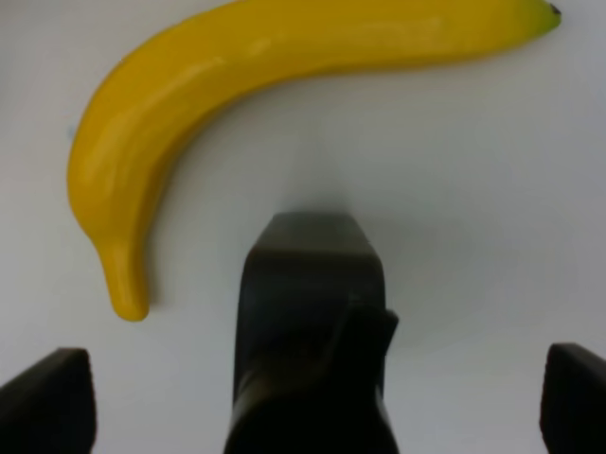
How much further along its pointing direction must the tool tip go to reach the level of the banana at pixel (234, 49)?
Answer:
114 millimeters.
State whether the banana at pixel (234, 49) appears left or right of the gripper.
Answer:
Left.
